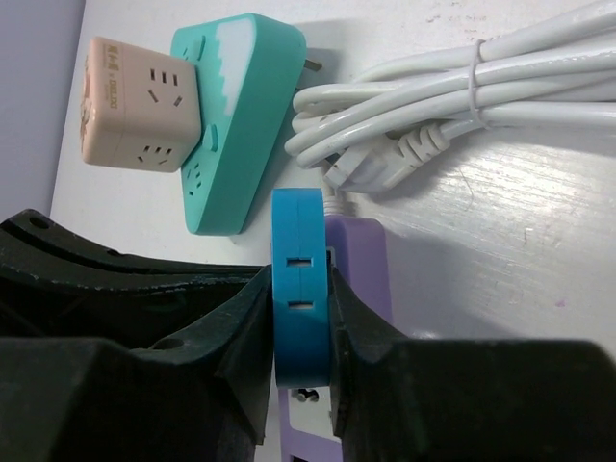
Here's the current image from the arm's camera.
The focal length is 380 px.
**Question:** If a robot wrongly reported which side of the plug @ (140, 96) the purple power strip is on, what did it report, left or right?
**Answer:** left

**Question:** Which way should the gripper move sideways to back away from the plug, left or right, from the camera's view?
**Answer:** right

